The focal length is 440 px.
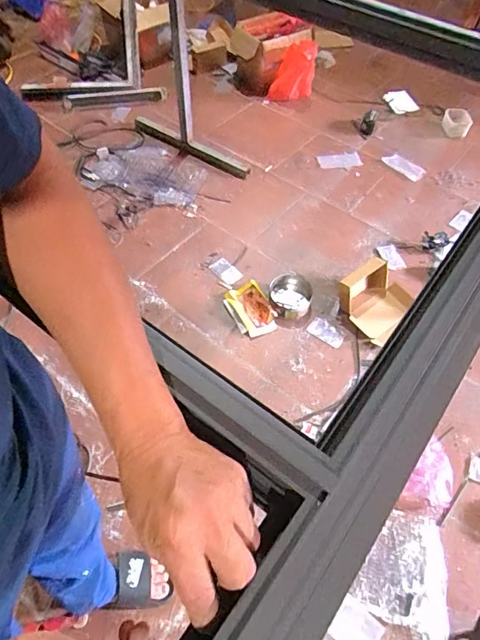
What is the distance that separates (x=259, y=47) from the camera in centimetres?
202.6

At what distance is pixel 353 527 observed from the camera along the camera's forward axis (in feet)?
1.04

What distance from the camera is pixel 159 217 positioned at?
5.716ft

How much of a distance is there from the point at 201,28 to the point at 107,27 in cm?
48.9

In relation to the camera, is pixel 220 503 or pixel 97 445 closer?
pixel 220 503

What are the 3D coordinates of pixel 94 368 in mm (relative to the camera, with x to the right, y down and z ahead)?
(-113, 37, 350)

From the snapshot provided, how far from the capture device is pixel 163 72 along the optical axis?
2.14m

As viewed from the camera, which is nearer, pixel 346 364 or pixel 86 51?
pixel 346 364

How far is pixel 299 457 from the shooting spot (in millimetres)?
348

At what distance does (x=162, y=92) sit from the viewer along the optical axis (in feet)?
6.85

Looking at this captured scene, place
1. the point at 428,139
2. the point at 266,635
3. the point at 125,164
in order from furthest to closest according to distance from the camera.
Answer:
the point at 428,139
the point at 125,164
the point at 266,635

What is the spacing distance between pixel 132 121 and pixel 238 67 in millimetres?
651

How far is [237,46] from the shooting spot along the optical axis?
2211 mm

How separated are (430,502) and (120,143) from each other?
181.5 cm

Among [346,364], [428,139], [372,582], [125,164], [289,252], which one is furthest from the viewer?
[428,139]

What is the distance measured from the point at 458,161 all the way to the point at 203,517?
2.46 meters

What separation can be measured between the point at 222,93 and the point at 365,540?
7.878 feet

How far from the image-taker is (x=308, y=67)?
200.2 cm

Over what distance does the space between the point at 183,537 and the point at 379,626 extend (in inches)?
38.65

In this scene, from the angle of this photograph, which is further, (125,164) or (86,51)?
(86,51)

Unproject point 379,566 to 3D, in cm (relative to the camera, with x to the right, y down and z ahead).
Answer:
(34.4, 60.5, 109.4)

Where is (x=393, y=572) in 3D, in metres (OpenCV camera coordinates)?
(0.374, 0.612, 1.082)

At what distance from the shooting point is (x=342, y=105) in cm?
214.7
